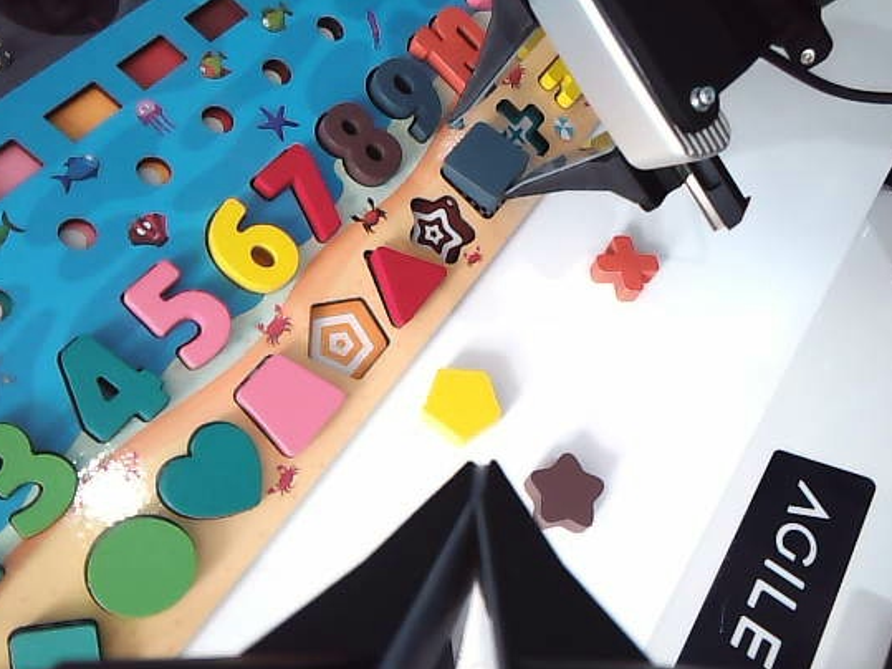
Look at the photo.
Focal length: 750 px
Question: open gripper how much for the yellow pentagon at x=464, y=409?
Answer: 1.5 inches

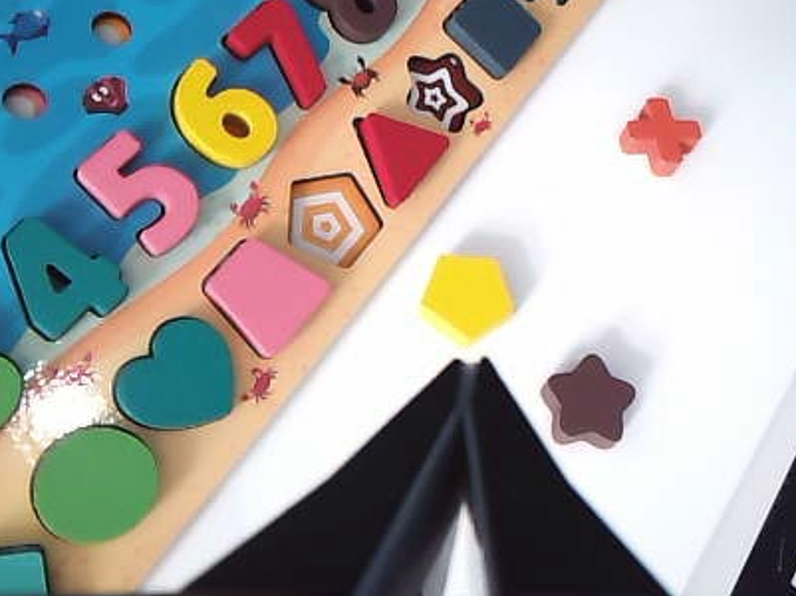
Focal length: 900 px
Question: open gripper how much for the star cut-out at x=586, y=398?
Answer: 1.5 inches

